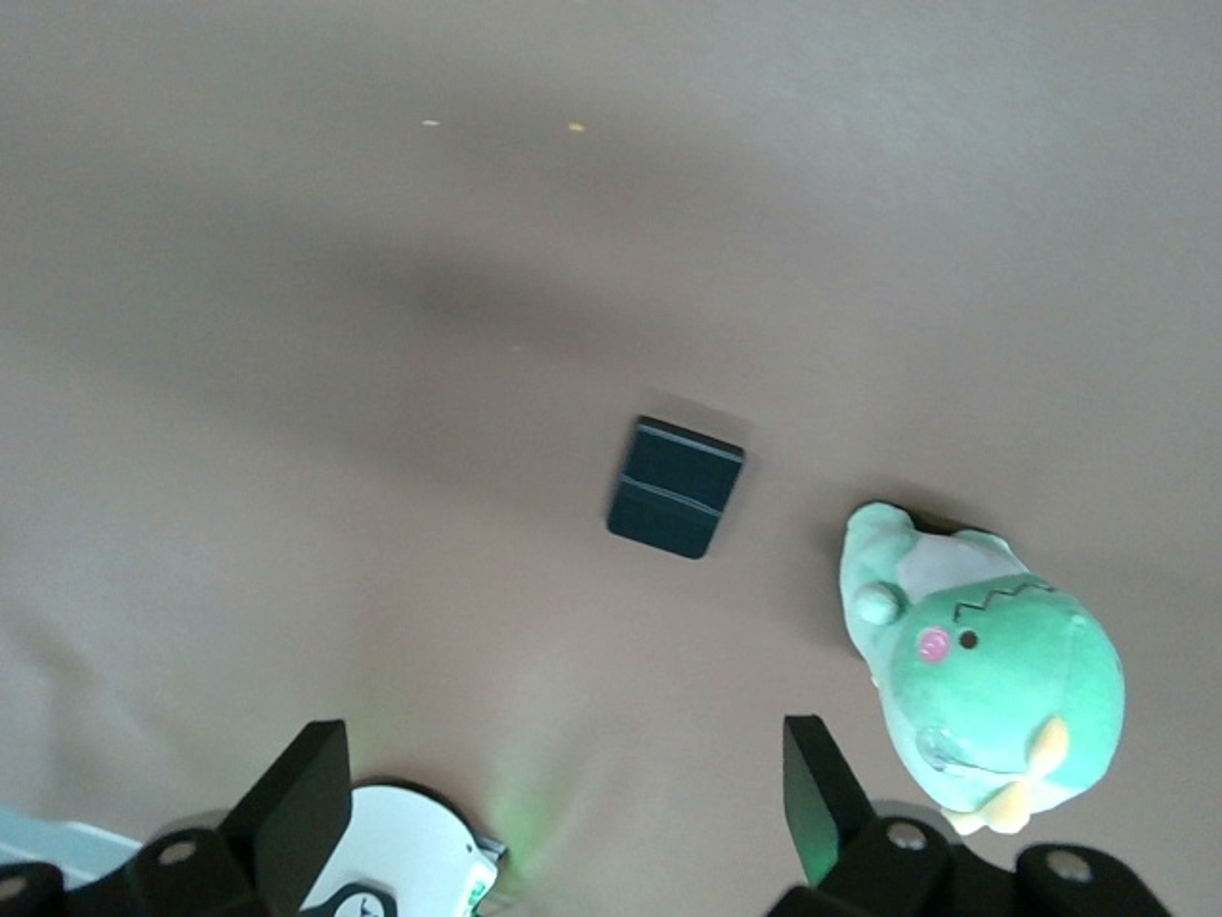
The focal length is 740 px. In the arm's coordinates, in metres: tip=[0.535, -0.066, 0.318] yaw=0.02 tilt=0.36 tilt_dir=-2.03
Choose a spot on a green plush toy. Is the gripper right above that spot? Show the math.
Green plush toy: pixel (999, 679)
Going straight down, the gripper lands at: (680, 341)
Error right in the picture ~ 0.157 m
Error up in the picture ~ -0.101 m
Picture right, in the arm's axes = (cos(yaw), sin(yaw)) = (cos(0.02), sin(0.02)) = (1.000, 0.020)
Picture up, in the arm's axes = (-sin(yaw), cos(yaw)) = (-0.020, 1.000)
Move = error right * picture right + error up * picture up = 0.157 * (1.000, 0.020) + (-0.101) * (-0.020, 1.000) = (0.159, -0.098) m
Target = tip + move = (0.535, -0.066) + (0.159, -0.098) = (0.694, -0.164) m
Distance to move = sqrt(0.159**2 + (-0.098)**2) = 0.187 m
Lined up (within 0.02 m)? 0.187 >= 0.02, so no
